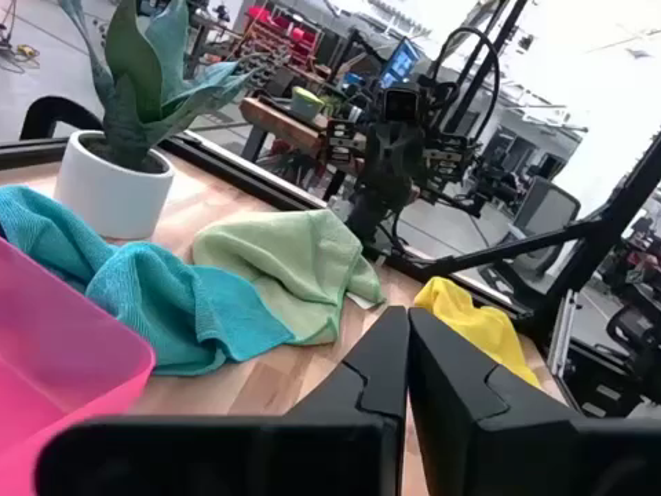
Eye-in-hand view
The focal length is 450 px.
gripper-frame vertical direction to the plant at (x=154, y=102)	up
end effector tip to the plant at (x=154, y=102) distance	16 in
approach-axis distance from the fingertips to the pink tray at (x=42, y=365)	5 in
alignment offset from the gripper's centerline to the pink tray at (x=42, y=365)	8 in left, 4 in down
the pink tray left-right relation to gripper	left
